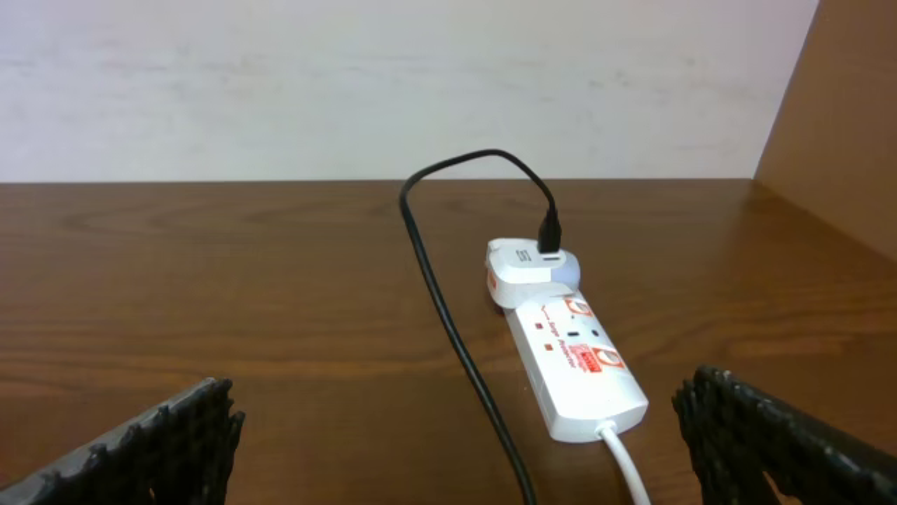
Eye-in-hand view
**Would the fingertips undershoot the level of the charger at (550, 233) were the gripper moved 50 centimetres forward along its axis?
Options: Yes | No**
No

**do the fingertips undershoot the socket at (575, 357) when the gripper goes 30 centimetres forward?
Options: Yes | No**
No

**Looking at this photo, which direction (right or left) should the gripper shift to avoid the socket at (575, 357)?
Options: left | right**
left

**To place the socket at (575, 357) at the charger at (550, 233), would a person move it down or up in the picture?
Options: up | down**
up

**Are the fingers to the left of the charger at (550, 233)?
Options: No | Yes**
Yes

